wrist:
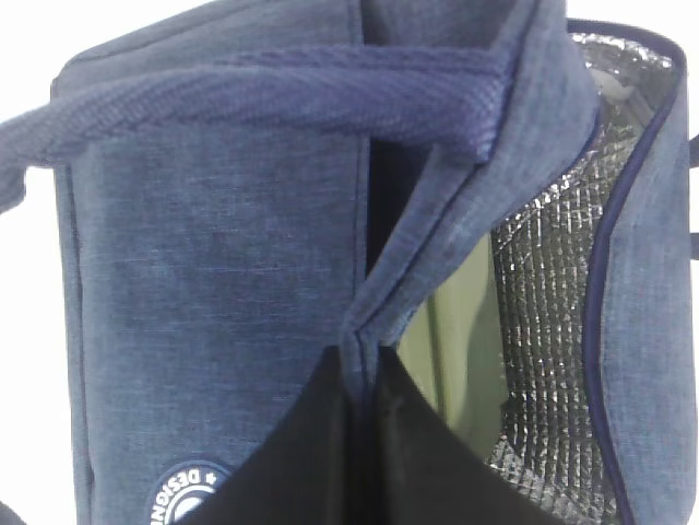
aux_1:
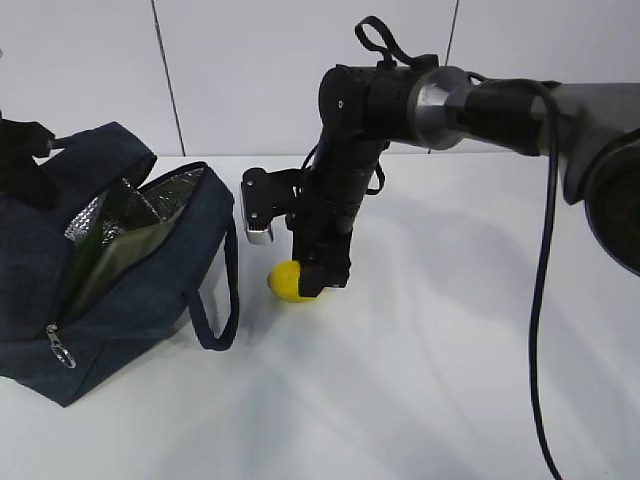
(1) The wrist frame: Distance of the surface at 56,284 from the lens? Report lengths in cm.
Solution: About 23.9 centimetres
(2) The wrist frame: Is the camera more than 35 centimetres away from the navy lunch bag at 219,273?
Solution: Nope
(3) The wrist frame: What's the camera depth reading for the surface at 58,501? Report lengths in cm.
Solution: About 23.1 centimetres
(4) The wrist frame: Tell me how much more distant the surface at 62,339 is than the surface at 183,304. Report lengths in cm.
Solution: About 9.3 centimetres
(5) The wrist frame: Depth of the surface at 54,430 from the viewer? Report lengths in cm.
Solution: About 23.3 centimetres
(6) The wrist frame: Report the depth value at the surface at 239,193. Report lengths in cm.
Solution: About 13.8 centimetres
